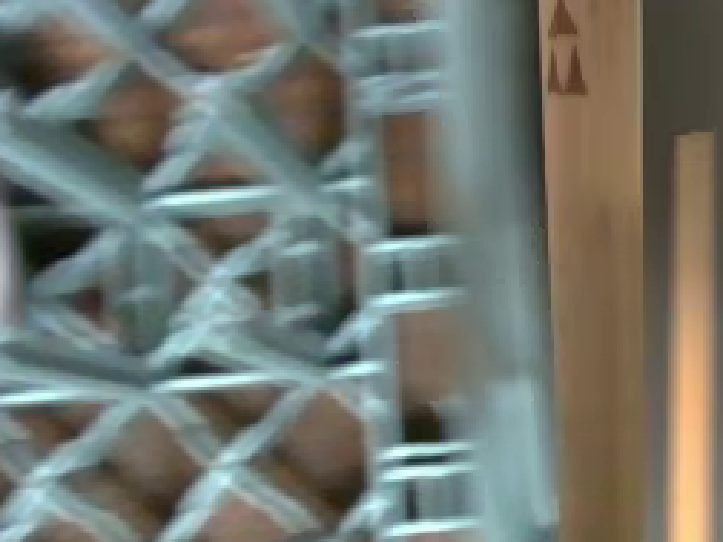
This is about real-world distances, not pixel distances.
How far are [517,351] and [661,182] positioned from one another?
0.246 feet

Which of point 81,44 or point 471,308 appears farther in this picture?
point 81,44

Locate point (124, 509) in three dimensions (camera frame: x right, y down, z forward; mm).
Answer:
(-69, 72, 294)

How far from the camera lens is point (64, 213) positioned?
0.31 meters

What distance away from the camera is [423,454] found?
0.884 ft

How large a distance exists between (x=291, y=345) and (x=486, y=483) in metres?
0.07

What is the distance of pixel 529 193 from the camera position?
0.868ft

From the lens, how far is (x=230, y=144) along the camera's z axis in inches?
12.06

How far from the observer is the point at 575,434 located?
0.273ft

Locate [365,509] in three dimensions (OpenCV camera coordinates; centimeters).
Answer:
(0.1, 7.0, 27.5)

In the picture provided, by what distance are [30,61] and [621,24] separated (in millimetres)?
280

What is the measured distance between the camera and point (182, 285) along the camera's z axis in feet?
0.99

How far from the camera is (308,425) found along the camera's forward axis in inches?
11.32

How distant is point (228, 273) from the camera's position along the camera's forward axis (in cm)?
29.1

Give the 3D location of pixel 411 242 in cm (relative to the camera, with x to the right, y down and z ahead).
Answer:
(1.6, -0.8, 28.5)

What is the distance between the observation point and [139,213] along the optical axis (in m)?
0.30

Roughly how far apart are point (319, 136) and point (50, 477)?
0.419 feet

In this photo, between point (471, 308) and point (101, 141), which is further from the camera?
point (101, 141)

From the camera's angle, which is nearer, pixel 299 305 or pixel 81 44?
pixel 299 305

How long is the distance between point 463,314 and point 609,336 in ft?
0.67

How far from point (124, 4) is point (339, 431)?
5.88 inches
